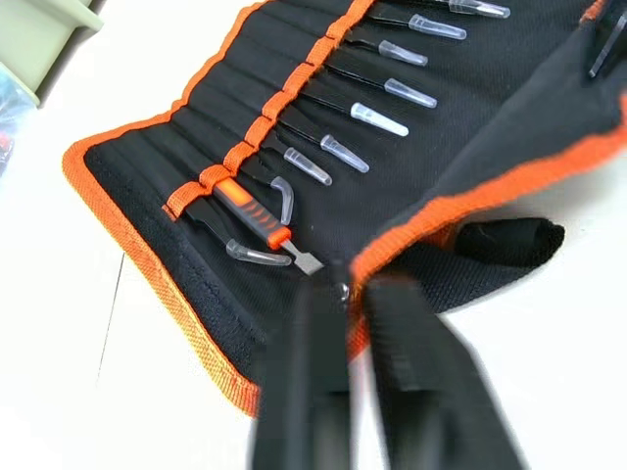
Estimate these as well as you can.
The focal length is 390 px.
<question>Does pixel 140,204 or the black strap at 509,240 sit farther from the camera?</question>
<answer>Pixel 140,204.</answer>
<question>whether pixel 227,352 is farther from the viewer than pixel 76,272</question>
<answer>No.</answer>
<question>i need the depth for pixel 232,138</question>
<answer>Around 0.172 meters.</answer>
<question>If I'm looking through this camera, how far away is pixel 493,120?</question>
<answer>Around 0.128 meters.</answer>
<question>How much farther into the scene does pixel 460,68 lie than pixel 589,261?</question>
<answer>Around 0.037 meters.</answer>
